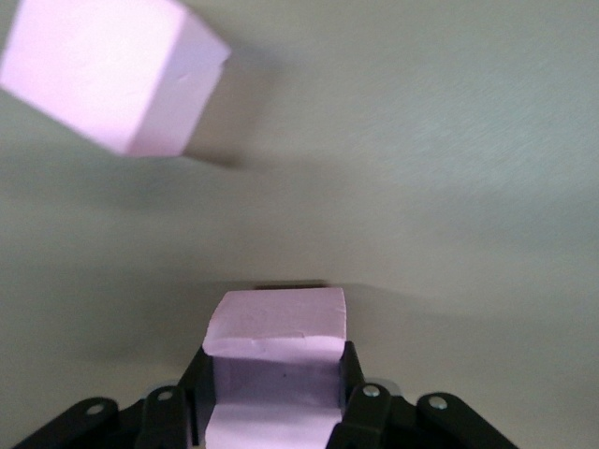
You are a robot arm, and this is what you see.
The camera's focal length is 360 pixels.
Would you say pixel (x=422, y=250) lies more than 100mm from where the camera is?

Yep.

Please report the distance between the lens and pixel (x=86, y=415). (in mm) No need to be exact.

Around 101mm.

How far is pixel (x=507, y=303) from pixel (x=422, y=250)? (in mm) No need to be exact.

I'd say 59mm.

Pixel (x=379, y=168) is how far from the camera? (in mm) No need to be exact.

I'd say 199mm.

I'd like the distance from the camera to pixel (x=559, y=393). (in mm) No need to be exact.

About 214mm from the camera.

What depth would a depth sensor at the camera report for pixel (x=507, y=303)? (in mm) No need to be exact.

Its depth is about 207mm.

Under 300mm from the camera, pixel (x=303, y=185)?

Yep.

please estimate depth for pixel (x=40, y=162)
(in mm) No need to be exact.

Pixel (x=40, y=162) sits about 212mm away.

